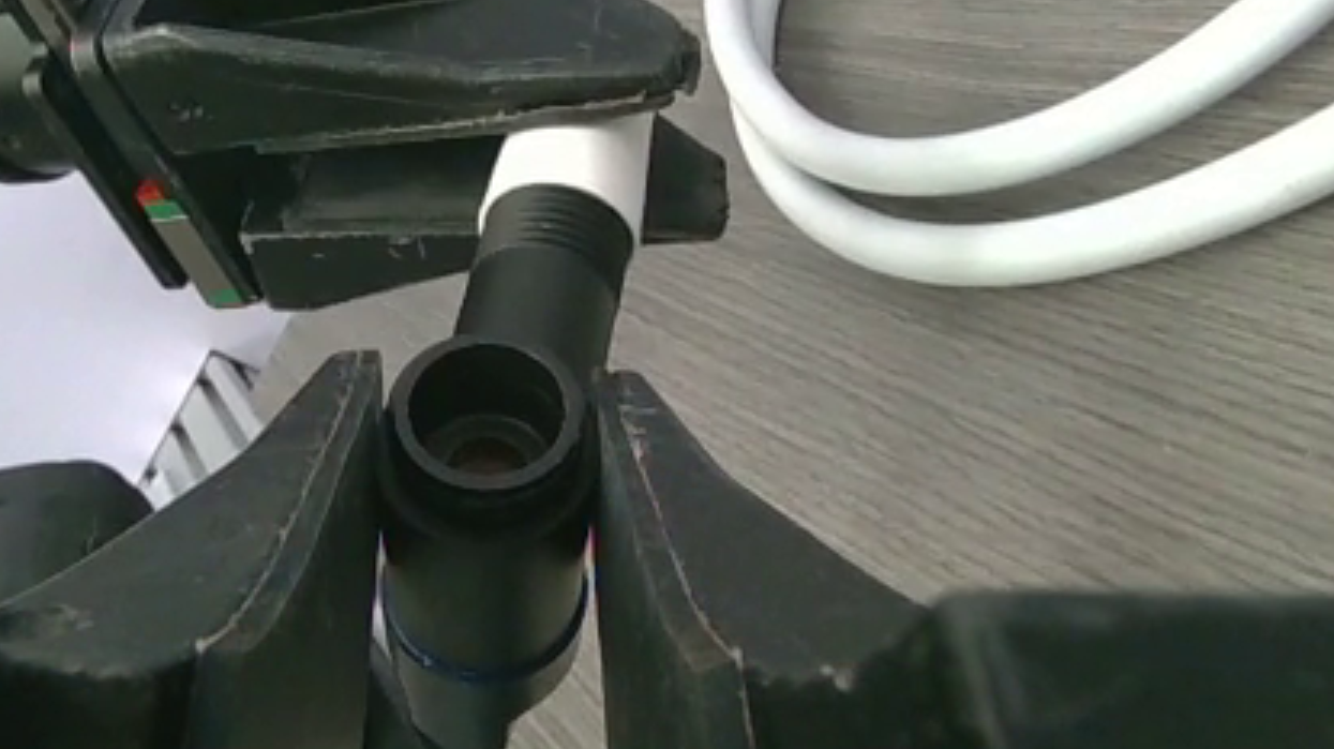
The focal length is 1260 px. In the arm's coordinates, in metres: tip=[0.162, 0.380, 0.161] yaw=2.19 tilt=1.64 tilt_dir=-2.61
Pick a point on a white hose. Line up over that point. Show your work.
White hose: at (1287, 159)
Spot straight below the gripper: (1171, 746)
Error right in the picture ≈ 0.067 m
Error up in the picture ≈ 0.079 m
Picture right, in the arm's axes = (cos(yaw), sin(yaw)) = (cos(2.19), sin(2.19)) = (-0.580, 0.814)
Picture up, in the arm's axes = (-sin(yaw), cos(yaw)) = (-0.814, -0.580)
Move = error right × picture right + error up × picture up = 0.067 × (-0.580, 0.814) + 0.079 × (-0.814, -0.580) = (-0.103, 0.009) m
Target = tip + move = (0.162, 0.380) + (-0.103, 0.009) = (0.059, 0.389) m
Distance to move = √((-0.103)² + 0.009²) = 0.103 m
Lined up before moving (within 0.02 m)? 0.103 ≥ 0.02, so no
